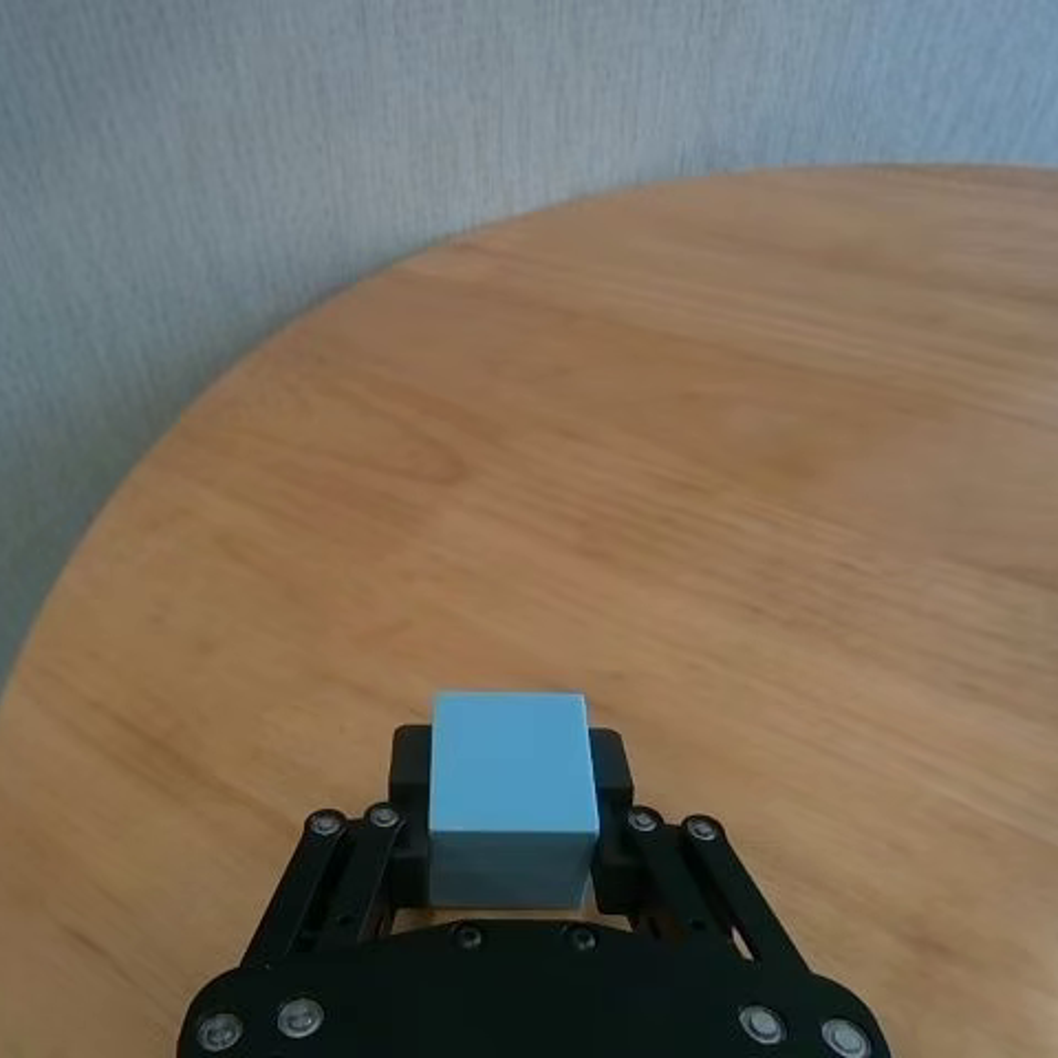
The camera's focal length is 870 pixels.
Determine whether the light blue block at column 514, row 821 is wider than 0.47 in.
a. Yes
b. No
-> a. Yes
